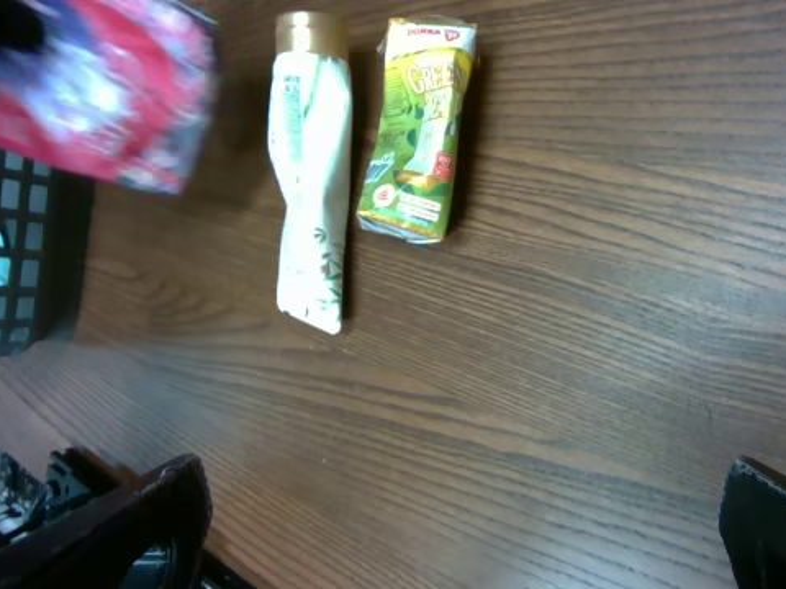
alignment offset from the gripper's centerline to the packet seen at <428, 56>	left by 2.2 cm, up by 6.8 cm
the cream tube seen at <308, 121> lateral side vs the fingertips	left
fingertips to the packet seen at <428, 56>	27.9 cm
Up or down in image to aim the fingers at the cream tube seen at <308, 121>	up
